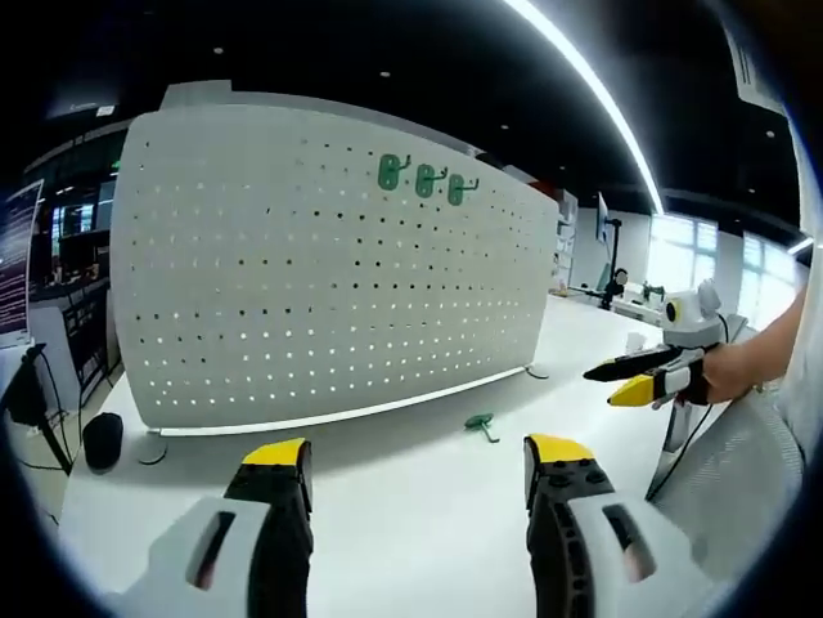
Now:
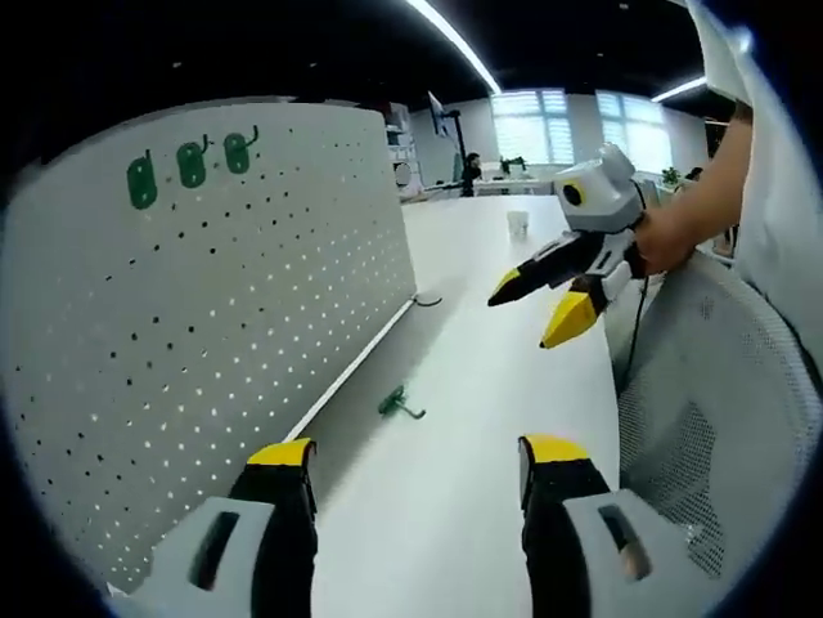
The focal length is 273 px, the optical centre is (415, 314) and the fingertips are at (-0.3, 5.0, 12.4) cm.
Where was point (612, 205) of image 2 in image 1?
[694, 326]
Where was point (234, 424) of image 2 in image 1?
[338, 370]
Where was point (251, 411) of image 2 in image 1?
[357, 370]
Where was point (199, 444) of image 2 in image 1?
[304, 365]
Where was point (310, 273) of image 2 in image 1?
[457, 301]
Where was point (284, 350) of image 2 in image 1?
[408, 345]
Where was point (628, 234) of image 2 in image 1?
[698, 352]
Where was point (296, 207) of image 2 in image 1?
[479, 249]
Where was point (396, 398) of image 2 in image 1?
[483, 421]
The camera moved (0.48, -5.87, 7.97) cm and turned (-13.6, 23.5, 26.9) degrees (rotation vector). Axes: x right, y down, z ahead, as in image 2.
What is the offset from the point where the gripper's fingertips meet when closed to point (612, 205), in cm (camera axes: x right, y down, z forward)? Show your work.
Same point in image 1: (694, 326)
Lens distortion: too large to triangulate
Depth ≈ 17.3 cm
Right of the camera ≈ 16.8 cm
Down from the camera ≈ -9.3 cm
From the fingertips = (right, down, depth) − fingertips = (16.8, -9.3, 17.3) − (-0.3, 5.0, 12.4) = (17.1, -14.3, 4.9) cm
Between the fingers? no
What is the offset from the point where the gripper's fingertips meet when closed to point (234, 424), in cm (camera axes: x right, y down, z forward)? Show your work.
Same point in image 1: (338, 370)
Lens distortion: too large to triangulate
Depth ≈ 21.3 cm
Right of the camera ≈ -18.1 cm
Down from the camera ≈ 11.0 cm
From the fingertips = (right, down, depth) − fingertips = (-18.1, 11.0, 21.3) − (-0.3, 5.0, 12.4) = (-17.8, 6.0, 8.9) cm
Between the fingers? no
